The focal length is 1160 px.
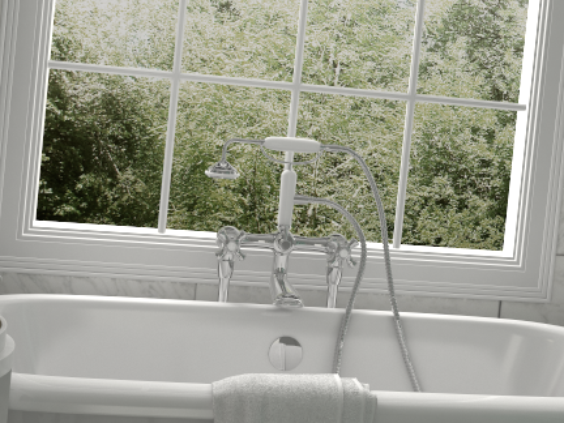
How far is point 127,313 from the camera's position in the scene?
3403mm

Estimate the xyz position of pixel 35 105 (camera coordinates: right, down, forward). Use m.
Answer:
(-0.75, -0.33, 3.56)

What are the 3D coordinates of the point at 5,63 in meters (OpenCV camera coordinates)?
(-0.83, -0.45, 3.52)

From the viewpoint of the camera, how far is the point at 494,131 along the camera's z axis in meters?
9.02

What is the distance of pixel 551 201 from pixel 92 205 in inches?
214

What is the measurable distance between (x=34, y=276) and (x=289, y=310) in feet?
2.62

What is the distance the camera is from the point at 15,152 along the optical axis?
3.57 metres

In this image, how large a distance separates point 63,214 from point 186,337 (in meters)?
5.46

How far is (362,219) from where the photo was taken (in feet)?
29.5

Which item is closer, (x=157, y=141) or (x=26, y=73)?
(x=26, y=73)

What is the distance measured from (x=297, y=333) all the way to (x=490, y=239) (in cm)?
590

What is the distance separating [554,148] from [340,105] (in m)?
5.11

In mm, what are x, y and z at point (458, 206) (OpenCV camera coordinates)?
(1392, -35, 9082)

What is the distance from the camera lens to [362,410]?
8.67 ft

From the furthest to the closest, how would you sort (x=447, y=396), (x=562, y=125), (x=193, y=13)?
(x=193, y=13) → (x=562, y=125) → (x=447, y=396)

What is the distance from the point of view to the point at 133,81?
8.62m

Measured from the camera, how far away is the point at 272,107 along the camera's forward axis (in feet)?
28.8

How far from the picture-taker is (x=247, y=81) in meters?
3.65

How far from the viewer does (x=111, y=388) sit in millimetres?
2624

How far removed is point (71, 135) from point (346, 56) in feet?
7.01

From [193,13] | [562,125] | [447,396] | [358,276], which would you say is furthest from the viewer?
[193,13]

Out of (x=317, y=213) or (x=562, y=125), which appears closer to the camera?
(x=562, y=125)

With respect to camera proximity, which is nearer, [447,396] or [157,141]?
[447,396]
